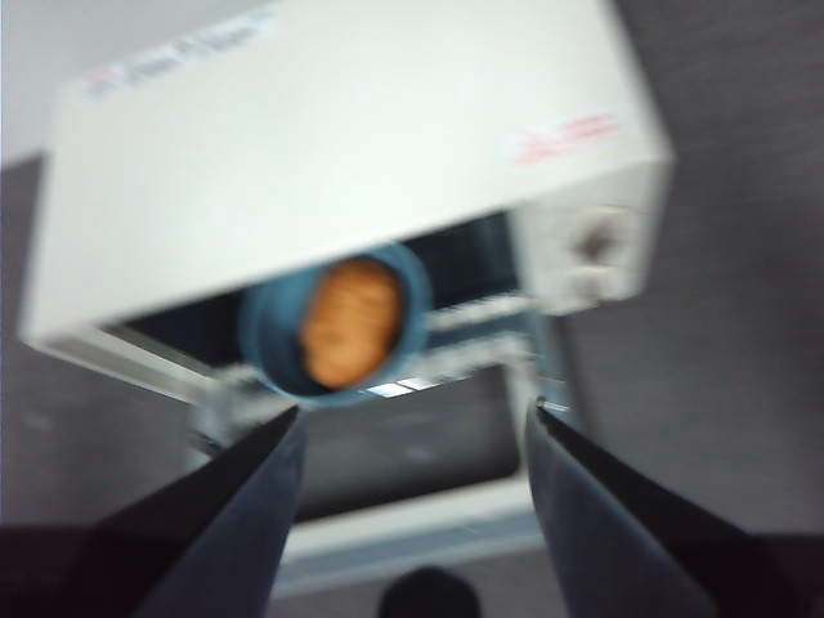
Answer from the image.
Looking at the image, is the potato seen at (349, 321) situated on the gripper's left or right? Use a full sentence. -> Horizontally, the potato seen at (349, 321) is offset from the gripper to the left.
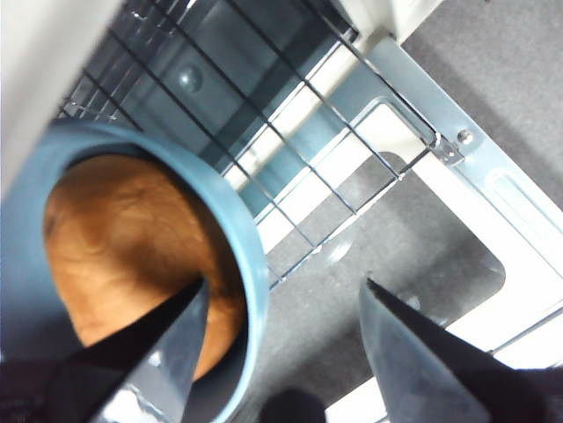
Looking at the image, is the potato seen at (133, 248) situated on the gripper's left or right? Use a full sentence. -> Horizontally, the potato seen at (133, 248) is offset from the gripper to the left.
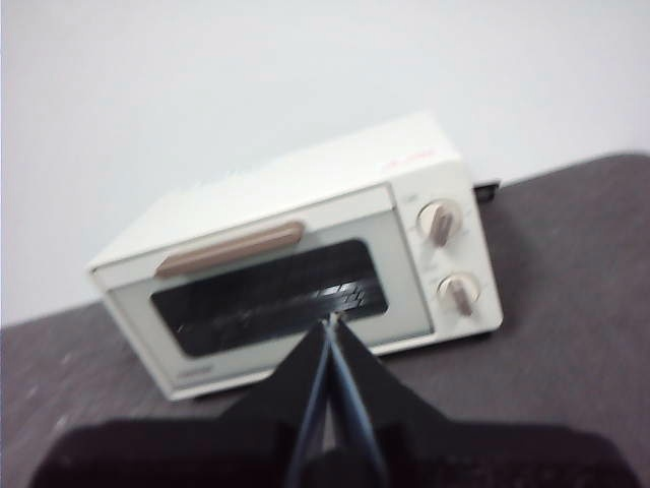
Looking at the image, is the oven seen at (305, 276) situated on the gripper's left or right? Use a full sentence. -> Horizontally, the oven seen at (305, 276) is offset from the gripper to the left.
